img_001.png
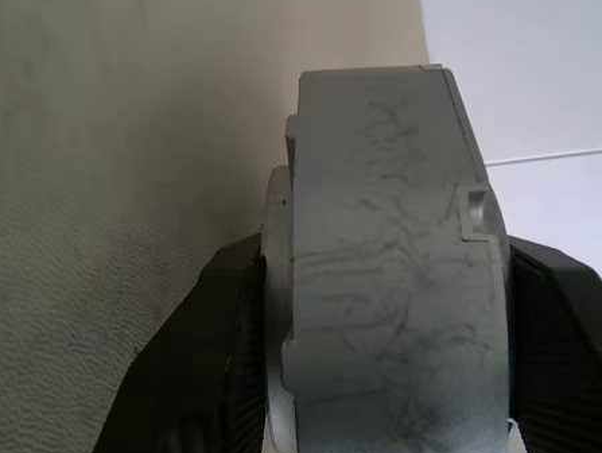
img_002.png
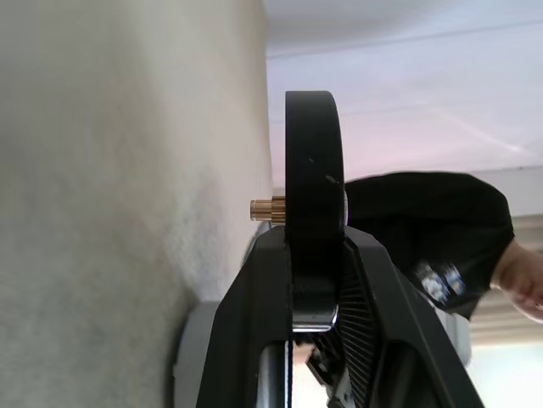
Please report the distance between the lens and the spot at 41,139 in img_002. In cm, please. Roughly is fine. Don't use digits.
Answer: eleven centimetres
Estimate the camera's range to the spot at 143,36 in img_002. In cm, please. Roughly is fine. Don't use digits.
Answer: twenty centimetres
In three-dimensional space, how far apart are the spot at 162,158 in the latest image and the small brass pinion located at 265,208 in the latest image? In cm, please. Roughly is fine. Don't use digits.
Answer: thirteen centimetres
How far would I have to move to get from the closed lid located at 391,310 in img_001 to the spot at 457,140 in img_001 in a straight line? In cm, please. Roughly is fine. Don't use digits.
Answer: three centimetres
